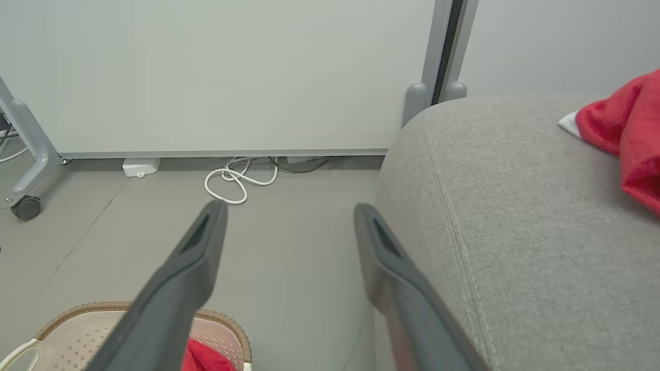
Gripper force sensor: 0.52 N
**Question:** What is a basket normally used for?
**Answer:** Holding or carrying items

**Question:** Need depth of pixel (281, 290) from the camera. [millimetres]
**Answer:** Its depth is about 584 mm.

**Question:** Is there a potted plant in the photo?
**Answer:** No, there is no potted plant in view.

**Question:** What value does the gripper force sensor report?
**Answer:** The gripper force sensor reports 0.52 N.

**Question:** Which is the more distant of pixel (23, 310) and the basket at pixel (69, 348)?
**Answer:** Pixel (23, 310) is the more distant one.

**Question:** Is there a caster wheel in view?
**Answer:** Yes, a dark caster wheel can be seen on the left.

